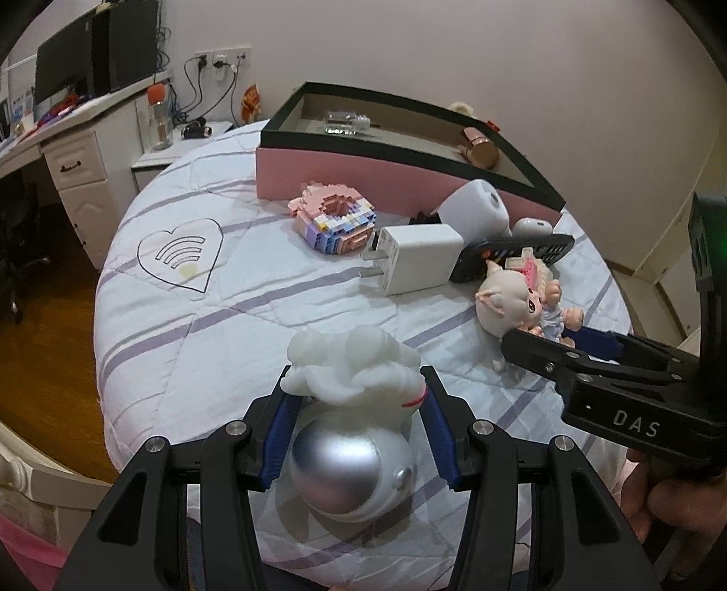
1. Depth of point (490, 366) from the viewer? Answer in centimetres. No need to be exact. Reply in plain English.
From where the picture was taken, point (490, 366) is about 16 centimetres away.
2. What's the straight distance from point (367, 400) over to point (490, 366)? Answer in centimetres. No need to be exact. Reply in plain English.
distance from point (367, 400) to point (490, 366) is roughly 10 centimetres
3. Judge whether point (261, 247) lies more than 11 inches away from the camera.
No
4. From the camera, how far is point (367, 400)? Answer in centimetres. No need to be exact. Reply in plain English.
The camera is separated from point (367, 400) by 8 centimetres.
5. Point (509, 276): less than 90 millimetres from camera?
No
